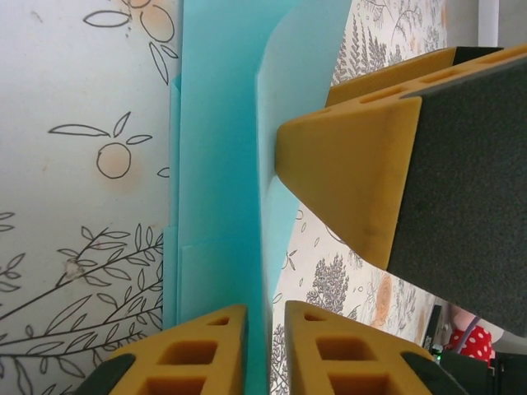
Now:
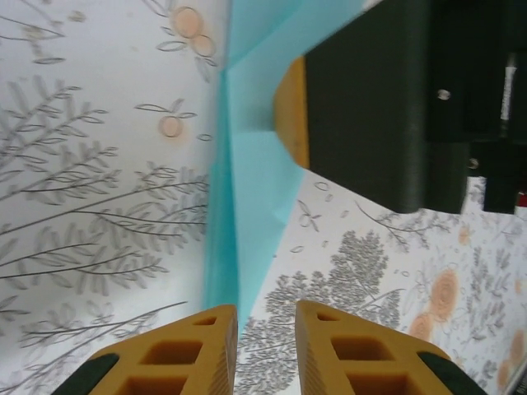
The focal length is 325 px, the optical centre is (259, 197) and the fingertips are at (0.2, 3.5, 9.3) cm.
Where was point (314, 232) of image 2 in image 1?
[292, 271]
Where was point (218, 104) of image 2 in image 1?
[174, 123]
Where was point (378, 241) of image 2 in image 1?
[342, 263]
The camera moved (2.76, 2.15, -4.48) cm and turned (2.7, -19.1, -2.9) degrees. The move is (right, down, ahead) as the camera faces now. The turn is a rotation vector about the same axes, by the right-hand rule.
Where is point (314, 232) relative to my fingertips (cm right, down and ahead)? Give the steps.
In image 1: (292, 271)
Lens distortion: small
Corrected for the turn = (292, 271) rotated by (-2.7, 19.1, 2.9) degrees = (406, 300)
Parallax in x = 406 − 314 = 92 px
Pixels from centre = 406 − 259 = 147 px
Depth = (focal length × move right − pixels from centre × move ahead) ÷ parallax = (325 × 2.76 − 147 × (-4.48)) ÷ 92 = (897 − (-658.56)) ÷ 92 = 1555.56 ÷ 92 = 16.9 cm
Right of the camera = (x − centre x) × depth ÷ focal length = (314 − 259) × 16.9 ÷ 325 = 2.9 cm
Down from the camera = (y − centre y) × depth ÷ focal length = (232 − 197) × 16.9 ÷ 325 = 1.8 cm
From the fingertips = (right, down, depth) − fingertips = (2.9, 1.8, 16.9) − (0.2, 3.5, 9.3) = (2.7, -1.7, 7.6) cm
Between the fingers? no
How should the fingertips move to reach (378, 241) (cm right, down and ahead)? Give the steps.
In image 1: (342, 263)
Lens distortion: small
Corrected for the turn = (342, 263) rotated by (-2.7, 19.1, 2.9) degrees = (471, 299)
Parallax in x = 471 − 378 = 93 px
Pixels from centre = 471 − 259 = 212 px
Depth = (focal length × move right − pixels from centre × move ahead) ÷ parallax = (325 × 2.76 − 212 × (-4.48)) ÷ 93 = (897 − (-949.76)) ÷ 93 = 1846.76 ÷ 93 = 19.9 cm
Right of the camera = (x − centre x) × depth ÷ focal length = (378 − 259) × 19.9 ÷ 325 = 7.3 cm
Down from the camera = (y − centre y) × depth ÷ focal length = (241 − 197) × 19.9 ÷ 325 = 2.7 cm
From the fingertips = (right, down, depth) − fingertips = (7.3, 2.7, 19.9) − (0.2, 3.5, 9.3) = (7.1, -0.8, 10.6) cm
Between the fingers? no
